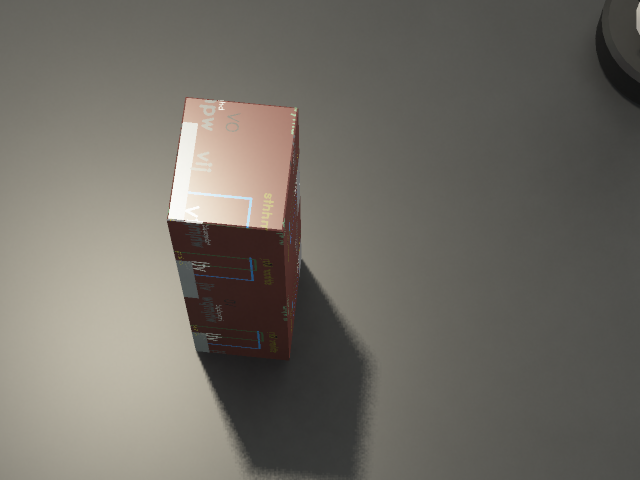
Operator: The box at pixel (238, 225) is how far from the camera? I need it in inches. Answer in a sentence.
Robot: The z-distance from the camera to the box at pixel (238, 225) is 33.0 inches.
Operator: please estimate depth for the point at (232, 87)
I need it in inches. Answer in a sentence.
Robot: Relative to the camera, the point at (232, 87) sits at a depth of 44.0 inches.
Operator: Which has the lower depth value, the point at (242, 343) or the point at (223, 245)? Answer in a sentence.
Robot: Of the point at (242, 343) and the point at (223, 245), the one in front from the camera's view is the point at (223, 245).
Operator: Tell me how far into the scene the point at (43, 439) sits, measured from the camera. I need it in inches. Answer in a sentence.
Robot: By my estimate, the point at (43, 439) is 40.4 inches from the camera.
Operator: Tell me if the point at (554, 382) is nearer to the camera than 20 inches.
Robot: No
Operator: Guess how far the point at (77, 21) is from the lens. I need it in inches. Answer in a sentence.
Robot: Looking through the camera, the point at (77, 21) is about 44.7 inches away.
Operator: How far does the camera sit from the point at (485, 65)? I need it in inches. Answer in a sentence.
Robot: In camera coordinates, the point at (485, 65) has a depth of 44.3 inches.
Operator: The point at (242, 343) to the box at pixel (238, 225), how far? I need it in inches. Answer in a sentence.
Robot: distance from the point at (242, 343) to the box at pixel (238, 225) is roughly 7.8 inches
